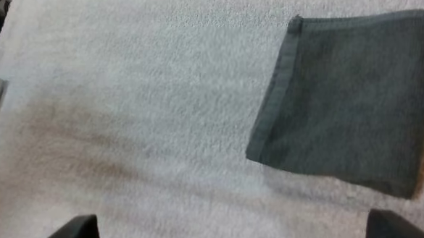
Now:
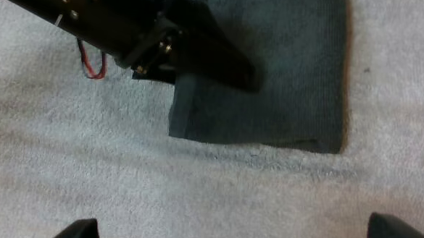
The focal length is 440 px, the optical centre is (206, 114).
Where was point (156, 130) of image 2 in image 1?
[248, 167]
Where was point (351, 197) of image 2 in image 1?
out of view
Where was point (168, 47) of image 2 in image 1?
moved
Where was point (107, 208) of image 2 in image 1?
out of view
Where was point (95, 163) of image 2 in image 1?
[188, 198]
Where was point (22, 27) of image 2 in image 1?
[124, 67]
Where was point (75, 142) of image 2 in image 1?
[169, 177]
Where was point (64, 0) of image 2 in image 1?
moved
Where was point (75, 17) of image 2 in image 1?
moved
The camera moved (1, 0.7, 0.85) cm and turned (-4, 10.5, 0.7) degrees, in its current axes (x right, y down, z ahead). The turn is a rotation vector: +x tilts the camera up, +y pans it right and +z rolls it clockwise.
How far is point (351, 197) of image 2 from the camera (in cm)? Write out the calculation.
In image 1: out of view, so can't triangulate
Depth ≈ 34.9 cm
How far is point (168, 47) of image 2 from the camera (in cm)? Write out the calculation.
In image 1: it moved, so can't triangulate
Depth ≈ 31.7 cm
